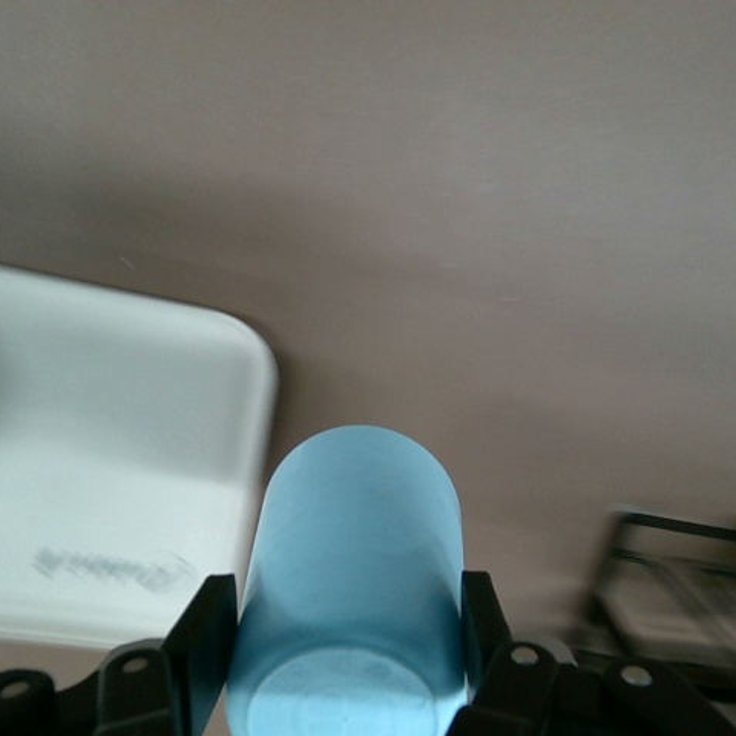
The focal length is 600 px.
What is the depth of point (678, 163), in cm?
31.0
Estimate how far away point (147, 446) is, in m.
0.336
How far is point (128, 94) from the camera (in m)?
0.279
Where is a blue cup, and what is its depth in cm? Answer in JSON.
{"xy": [348, 647], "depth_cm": 12.7}
